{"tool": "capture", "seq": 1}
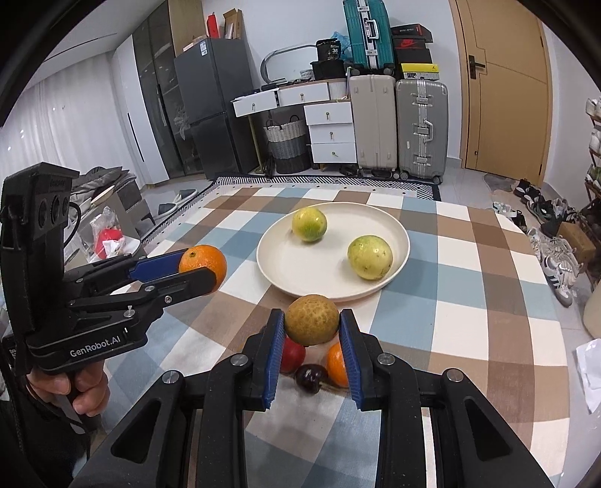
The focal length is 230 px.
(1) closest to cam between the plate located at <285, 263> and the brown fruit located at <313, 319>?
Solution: The brown fruit.
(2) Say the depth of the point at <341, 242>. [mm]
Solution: 321 millimetres.
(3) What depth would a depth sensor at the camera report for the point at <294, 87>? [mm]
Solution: 1387 millimetres.
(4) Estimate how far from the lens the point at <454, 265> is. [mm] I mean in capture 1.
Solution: 251 millimetres.
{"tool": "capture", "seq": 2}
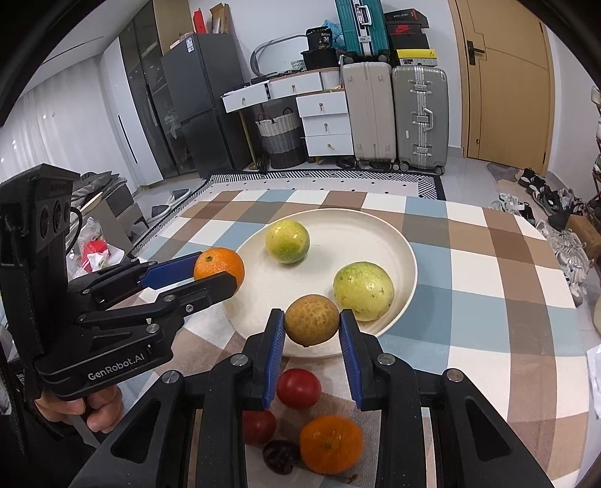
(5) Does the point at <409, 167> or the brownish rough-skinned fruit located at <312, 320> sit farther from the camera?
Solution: The point at <409, 167>.
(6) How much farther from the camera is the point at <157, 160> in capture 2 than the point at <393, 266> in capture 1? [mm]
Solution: 2107 millimetres.
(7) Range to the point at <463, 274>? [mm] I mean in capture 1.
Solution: 235 millimetres.
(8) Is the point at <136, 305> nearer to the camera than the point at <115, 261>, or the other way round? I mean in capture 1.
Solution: The point at <136, 305>.
